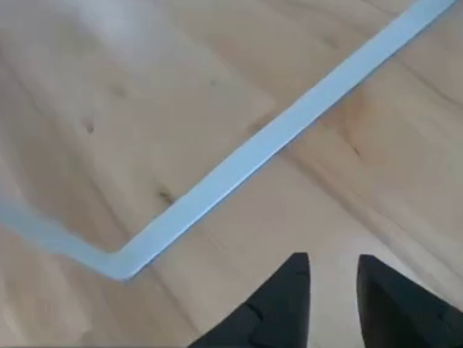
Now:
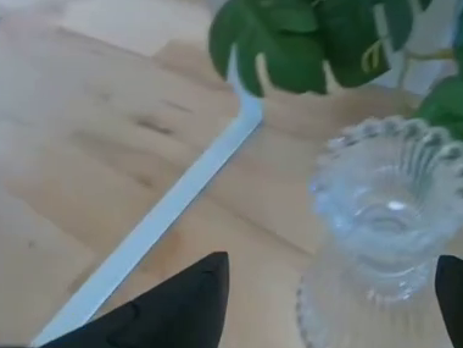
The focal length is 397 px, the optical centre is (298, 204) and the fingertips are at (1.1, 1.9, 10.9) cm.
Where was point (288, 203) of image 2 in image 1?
out of view
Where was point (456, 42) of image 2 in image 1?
out of view
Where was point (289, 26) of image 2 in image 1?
out of view
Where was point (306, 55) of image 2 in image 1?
out of view
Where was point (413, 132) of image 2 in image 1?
out of view
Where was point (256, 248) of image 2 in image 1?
[446, 120]
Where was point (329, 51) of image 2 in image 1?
out of view
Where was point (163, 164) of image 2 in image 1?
[350, 26]
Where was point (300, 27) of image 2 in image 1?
out of view
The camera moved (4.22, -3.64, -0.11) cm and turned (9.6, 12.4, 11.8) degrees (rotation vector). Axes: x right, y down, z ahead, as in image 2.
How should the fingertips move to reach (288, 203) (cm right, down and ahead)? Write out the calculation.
Same point in image 1: out of view, so can't triangulate
Depth by eye ≈ 20.4 cm
Right of the camera = (x - centre x) * depth / focal length = (288 - 298) * 20.4 / 397 = -0.5 cm
Down from the camera = (y - centre y) * depth / focal length = (203 - 204) * 20.4 / 397 = -0.1 cm
From the fingertips = (right, down, depth) - fingertips = (-0.5, -0.1, 20.4) - (1.1, 1.9, 10.9) = (-1.6, -2.0, 9.5) cm
Between the fingers? no
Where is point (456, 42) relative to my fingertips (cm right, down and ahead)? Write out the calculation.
Same point in image 1: out of view, so can't triangulate
Depth by eye ≈ 15.4 cm
Right of the camera = (x - centre x) * depth / focal length = (456 - 298) * 15.4 / 397 = 6.1 cm
Down from the camera = (y - centre y) * depth / focal length = (42 - 204) * 15.4 / 397 = -6.3 cm
From the fingertips = (right, down, depth) - fingertips = (6.1, -6.3, 15.4) - (1.1, 1.9, 10.9) = (5.0, -8.2, 4.5) cm
Between the fingers? no
